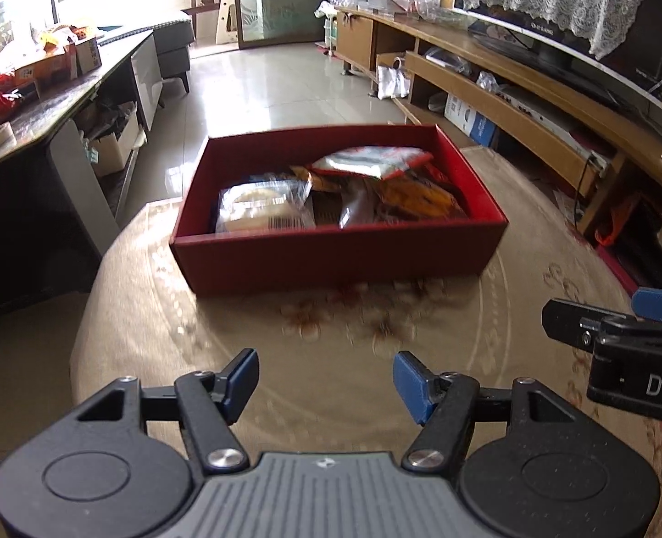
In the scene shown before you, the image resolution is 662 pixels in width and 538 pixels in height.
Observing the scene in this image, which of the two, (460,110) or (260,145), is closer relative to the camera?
(260,145)

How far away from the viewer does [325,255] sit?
26.4 centimetres

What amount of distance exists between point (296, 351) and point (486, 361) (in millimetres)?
155

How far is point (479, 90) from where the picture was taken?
2.066 feet

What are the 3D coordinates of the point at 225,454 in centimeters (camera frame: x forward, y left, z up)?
(6.0, 2.2, -3.8)

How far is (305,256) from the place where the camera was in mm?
263

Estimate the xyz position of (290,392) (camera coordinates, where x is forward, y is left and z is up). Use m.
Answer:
(0.236, 0.030, -0.090)

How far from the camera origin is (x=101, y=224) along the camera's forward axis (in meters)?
0.461

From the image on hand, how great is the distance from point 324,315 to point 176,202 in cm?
23.4

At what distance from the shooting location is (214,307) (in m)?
0.282

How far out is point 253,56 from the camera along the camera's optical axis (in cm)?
190.6

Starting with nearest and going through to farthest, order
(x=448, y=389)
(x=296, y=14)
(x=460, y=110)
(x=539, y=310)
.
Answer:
(x=448, y=389) < (x=539, y=310) < (x=460, y=110) < (x=296, y=14)

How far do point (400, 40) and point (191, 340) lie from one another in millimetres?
1352

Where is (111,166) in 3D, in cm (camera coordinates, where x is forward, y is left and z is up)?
(67.4, 52.7, 25.1)

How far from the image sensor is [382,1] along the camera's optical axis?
3.120ft

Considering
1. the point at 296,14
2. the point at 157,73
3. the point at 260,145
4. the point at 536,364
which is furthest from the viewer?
the point at 296,14

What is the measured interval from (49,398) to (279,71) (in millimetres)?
1775

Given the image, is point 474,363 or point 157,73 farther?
point 157,73

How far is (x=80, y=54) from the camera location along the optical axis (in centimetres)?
51.8

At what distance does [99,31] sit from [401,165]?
6.414 ft

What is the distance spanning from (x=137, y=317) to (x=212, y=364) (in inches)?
3.62

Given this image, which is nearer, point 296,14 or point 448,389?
point 448,389

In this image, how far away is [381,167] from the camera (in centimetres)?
28.7
